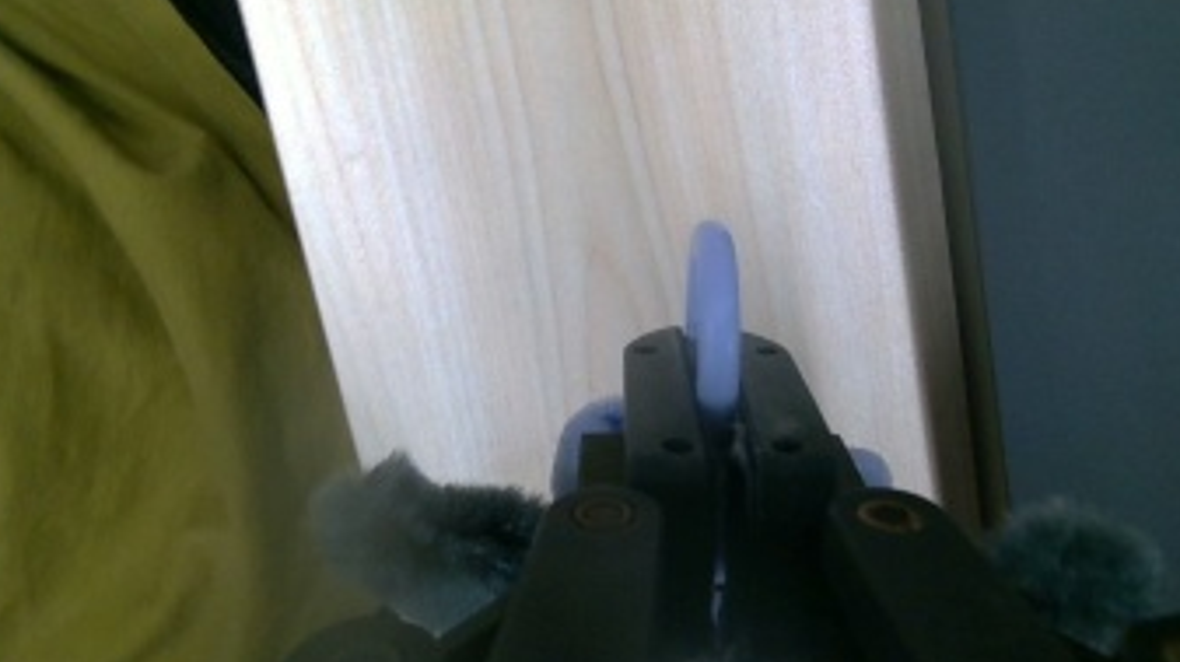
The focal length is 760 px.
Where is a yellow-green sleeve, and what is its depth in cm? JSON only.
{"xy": [82, 362], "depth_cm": 22.9}
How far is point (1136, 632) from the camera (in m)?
0.061
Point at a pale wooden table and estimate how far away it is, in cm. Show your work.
Position in the image: (593, 155)
Edge pixels: (302, 224), (943, 224)
Size in the image = 943 − 302 = 641 px
Actual size ≈ 14.7 cm
Depth = focal length × actual size ÷ size in the image = 760 × 14.7 ÷ 641 = 17.4 cm
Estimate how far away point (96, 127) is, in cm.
22.9
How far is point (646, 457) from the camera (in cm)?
8.1
